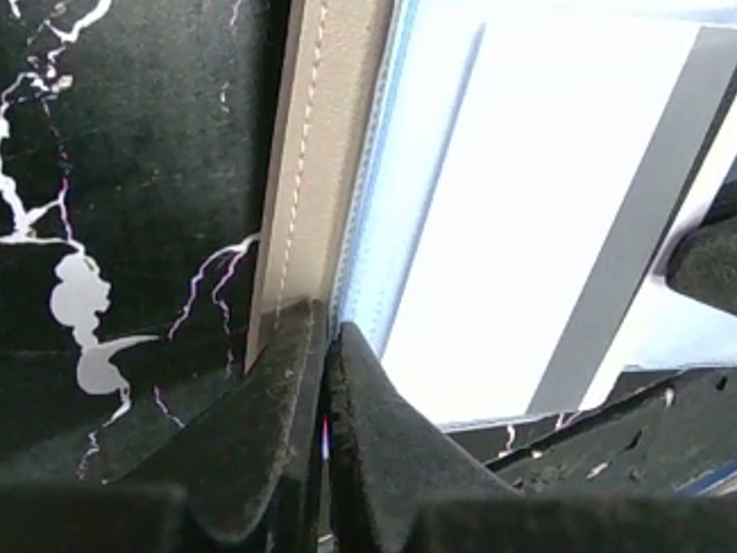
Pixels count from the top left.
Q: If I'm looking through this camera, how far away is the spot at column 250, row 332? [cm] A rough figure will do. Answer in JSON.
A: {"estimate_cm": 15}
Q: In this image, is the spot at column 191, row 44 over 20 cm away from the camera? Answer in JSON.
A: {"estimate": false}
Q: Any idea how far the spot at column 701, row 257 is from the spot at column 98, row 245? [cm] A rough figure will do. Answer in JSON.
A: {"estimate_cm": 10}
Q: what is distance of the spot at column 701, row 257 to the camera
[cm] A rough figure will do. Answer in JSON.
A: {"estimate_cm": 16}
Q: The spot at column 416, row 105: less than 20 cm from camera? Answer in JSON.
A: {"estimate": true}
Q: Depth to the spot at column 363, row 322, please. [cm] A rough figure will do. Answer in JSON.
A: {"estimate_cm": 15}
